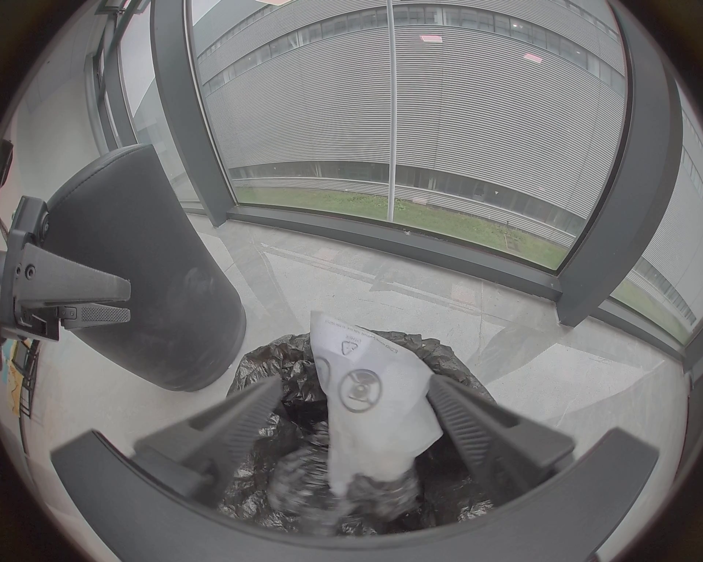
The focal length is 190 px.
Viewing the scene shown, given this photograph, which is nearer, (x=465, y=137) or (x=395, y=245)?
(x=465, y=137)

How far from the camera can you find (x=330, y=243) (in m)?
0.631

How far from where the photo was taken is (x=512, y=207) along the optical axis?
0.388m

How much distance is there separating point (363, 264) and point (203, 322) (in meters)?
0.421

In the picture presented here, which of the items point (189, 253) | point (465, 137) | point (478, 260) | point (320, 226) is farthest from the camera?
point (320, 226)

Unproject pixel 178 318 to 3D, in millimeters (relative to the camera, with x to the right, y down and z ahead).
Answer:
(-271, 57, 233)

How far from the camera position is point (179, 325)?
23.6 cm

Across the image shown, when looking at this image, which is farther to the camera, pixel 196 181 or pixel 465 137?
pixel 196 181

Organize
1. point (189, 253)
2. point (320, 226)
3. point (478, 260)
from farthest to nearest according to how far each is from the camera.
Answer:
1. point (320, 226)
2. point (478, 260)
3. point (189, 253)

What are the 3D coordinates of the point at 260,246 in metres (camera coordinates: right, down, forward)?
(-0.339, -0.135, 0.664)

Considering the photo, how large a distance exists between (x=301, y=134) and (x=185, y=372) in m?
0.701

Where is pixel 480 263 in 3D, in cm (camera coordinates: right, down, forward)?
(35.7, -5.0, 46.0)

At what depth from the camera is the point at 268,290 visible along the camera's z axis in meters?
0.513

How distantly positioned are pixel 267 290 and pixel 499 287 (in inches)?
26.09

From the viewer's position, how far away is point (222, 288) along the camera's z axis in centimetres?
34.9

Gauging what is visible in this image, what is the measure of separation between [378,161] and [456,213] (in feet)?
0.872

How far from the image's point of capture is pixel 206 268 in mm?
302

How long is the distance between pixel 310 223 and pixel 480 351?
2.087 ft

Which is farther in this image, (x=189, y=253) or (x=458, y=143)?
(x=458, y=143)

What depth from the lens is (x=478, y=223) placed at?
0.465 metres

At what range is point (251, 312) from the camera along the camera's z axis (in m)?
0.467

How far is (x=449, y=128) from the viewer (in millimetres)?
342

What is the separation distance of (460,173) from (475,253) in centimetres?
22.7
